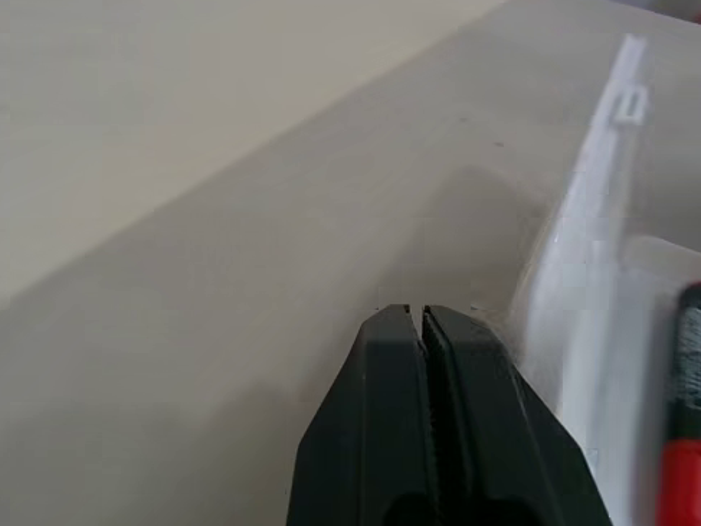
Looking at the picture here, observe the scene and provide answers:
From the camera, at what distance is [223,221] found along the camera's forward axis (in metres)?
0.22

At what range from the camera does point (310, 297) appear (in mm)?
191

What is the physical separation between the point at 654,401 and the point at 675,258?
0.219 feet

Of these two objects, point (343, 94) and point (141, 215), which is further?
point (343, 94)

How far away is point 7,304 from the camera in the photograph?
18.1 centimetres

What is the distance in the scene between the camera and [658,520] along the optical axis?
14.1 cm

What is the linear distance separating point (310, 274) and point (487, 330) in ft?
0.41

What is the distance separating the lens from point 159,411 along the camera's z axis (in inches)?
5.83

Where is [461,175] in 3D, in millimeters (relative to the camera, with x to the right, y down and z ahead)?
(51, -40, 260)

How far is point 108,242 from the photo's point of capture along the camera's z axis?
8.22 inches

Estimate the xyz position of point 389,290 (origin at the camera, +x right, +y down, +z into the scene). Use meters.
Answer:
(0.013, 0.009, 0.195)

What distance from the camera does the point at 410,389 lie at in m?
0.07

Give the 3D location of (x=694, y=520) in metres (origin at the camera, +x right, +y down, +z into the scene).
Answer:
(0.086, 0.065, 0.133)

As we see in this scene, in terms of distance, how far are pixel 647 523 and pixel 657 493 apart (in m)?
0.01

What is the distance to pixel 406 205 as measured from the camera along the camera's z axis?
23.8cm

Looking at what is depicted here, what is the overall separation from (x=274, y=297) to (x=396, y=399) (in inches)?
4.97

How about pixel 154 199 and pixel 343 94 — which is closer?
pixel 154 199

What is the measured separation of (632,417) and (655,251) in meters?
0.08

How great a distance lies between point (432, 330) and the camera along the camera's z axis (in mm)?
81

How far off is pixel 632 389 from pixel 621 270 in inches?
2.02
